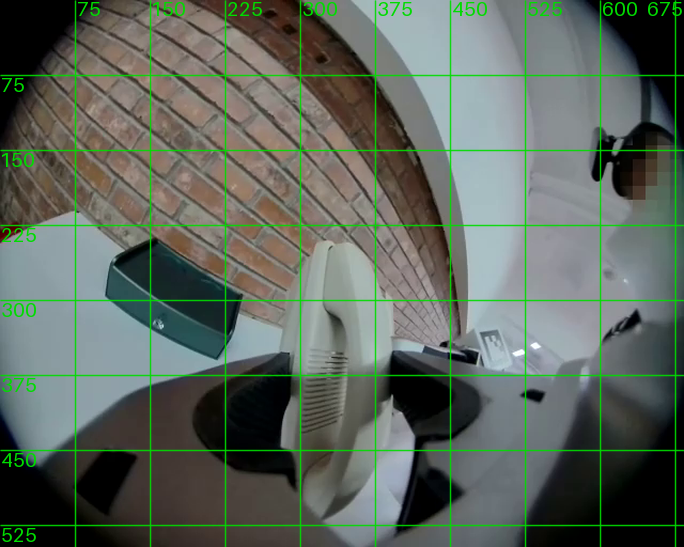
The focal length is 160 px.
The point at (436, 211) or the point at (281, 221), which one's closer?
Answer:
point at (281, 221)
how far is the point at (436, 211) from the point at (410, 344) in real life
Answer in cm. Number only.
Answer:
62.3
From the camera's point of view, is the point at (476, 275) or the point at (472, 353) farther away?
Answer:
point at (476, 275)
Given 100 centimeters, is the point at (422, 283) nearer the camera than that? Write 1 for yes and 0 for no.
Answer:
1
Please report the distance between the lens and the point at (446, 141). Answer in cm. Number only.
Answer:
29.0
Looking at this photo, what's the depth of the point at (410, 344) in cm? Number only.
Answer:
17.1
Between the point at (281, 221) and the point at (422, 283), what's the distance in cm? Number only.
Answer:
72.7
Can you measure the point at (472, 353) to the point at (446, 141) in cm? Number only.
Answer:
45.5
